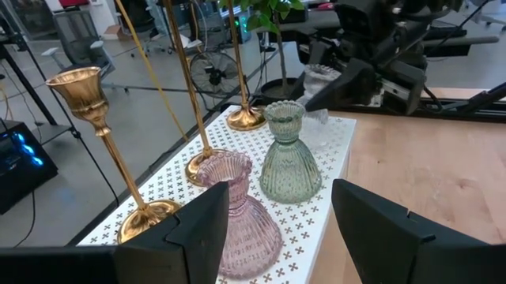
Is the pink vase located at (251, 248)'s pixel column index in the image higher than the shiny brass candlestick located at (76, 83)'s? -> yes
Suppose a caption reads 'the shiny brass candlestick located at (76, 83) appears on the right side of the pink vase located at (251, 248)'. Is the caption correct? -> no
